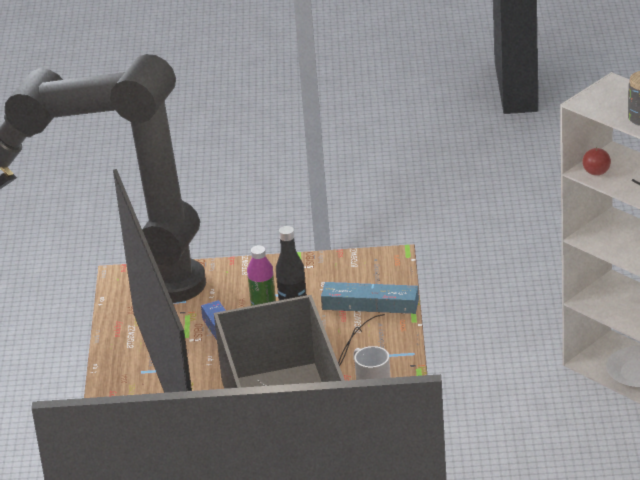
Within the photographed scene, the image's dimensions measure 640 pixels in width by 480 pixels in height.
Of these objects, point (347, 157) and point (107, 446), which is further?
point (347, 157)

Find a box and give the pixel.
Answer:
(370, 297)

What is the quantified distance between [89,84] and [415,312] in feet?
2.716

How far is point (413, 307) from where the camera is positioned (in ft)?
15.260

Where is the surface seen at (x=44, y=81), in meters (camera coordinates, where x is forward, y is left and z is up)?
(4.689, 0.581, 0.335)

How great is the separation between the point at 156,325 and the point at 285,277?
46.6 centimetres

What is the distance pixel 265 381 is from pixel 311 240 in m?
1.909

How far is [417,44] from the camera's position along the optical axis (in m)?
7.290

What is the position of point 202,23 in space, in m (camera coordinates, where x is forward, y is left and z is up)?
(7.511, 0.397, 0.732)

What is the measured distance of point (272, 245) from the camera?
6378 millimetres

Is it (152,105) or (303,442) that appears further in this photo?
(152,105)

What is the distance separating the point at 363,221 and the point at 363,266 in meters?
1.634

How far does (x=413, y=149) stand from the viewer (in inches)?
265.93

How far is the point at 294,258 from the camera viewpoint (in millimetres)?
4563

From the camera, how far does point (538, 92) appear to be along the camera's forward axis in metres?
6.983

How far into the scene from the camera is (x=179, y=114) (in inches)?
276.49

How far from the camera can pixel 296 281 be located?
4580 mm

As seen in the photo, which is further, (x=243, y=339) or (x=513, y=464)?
(x=513, y=464)
